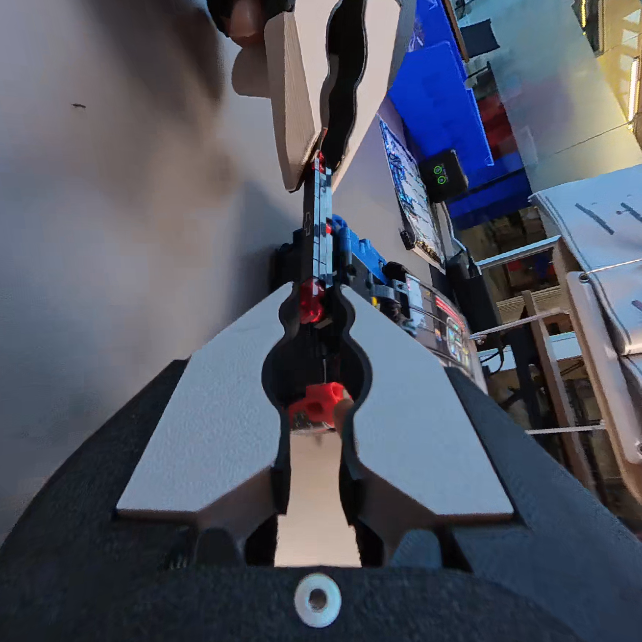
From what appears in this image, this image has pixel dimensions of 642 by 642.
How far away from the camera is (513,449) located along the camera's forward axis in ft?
0.242

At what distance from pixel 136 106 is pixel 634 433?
20.21 inches

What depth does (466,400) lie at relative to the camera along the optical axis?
0.278ft

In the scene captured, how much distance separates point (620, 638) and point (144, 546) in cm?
6.5

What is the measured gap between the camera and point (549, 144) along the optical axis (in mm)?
4411

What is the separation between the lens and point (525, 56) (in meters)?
4.767

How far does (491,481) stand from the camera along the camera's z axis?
6.8 cm

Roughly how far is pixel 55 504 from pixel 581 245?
54.7 cm

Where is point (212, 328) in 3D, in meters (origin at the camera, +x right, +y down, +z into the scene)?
(-0.048, 0.004, 0.177)

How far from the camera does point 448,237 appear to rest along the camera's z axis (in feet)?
2.378

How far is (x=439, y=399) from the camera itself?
0.085 m

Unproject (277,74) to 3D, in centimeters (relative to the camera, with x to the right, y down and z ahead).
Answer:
(-1.7, -10.0, 16.3)

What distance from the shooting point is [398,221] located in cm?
47.4

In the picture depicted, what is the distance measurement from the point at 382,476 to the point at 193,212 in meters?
0.158

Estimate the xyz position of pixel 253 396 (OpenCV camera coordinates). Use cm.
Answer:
(-1.4, 1.7, 8.5)

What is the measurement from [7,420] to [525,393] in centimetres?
189.3

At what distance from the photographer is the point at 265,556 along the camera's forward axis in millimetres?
165
